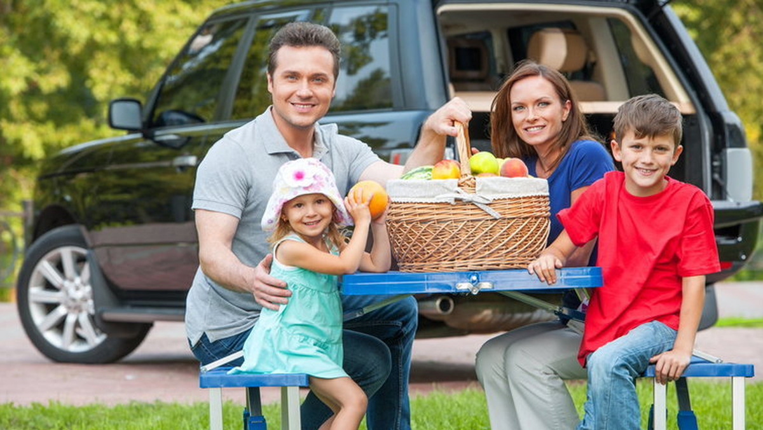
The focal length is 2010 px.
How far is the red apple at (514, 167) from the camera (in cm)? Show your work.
Endpoints: (499, 171), (528, 171)
True size ≈ 7.9 cm
Size in the image = 528 - 499 = 29 px
Depth = focal length * true size / size in the image = 2010 * 7.9 / 29 = 547.6 cm
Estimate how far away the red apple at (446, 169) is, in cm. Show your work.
Endpoints: (432, 169), (460, 169)
True size ≈ 7.7 cm
Size in the image = 460 - 432 = 28 px
Depth = focal length * true size / size in the image = 2010 * 7.7 / 28 = 552.8 cm
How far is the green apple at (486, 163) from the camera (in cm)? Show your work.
Endpoints: (469, 163), (499, 163)
True size ≈ 8.3 cm
Size in the image = 499 - 469 = 30 px
Depth = focal length * true size / size in the image = 2010 * 8.3 / 30 = 556.1 cm
